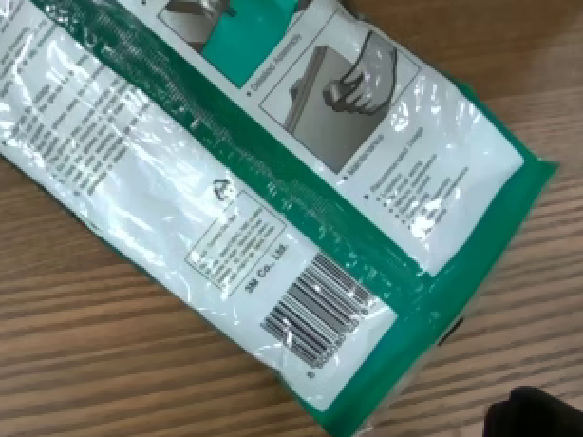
<question>Estimate the width of the barcode at [323, 306]: is it below 2 centimetres?</question>
<answer>No.</answer>
<question>For reaching the package at [302, 177], does the barcode at [323, 306] go up or down in the picture?</question>
<answer>Up.</answer>
